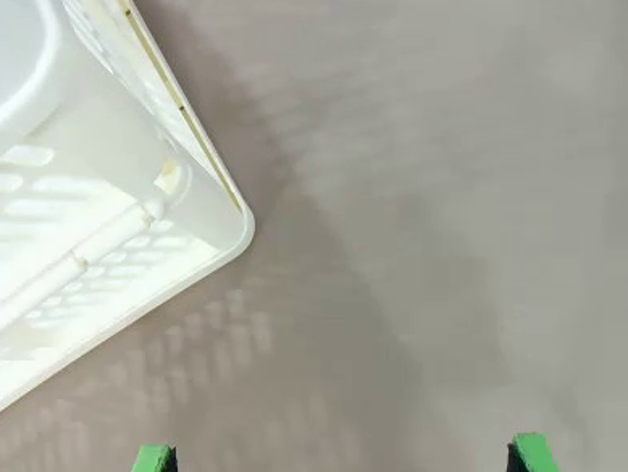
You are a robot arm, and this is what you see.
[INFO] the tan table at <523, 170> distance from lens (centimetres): 25.4
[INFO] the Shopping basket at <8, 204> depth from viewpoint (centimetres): 13.7
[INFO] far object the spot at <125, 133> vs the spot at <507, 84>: spot at <507, 84>
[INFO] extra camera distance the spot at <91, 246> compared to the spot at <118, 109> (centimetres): 3.8
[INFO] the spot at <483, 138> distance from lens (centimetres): 26.0
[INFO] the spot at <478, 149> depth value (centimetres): 26.0
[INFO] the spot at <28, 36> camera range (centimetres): 9.7
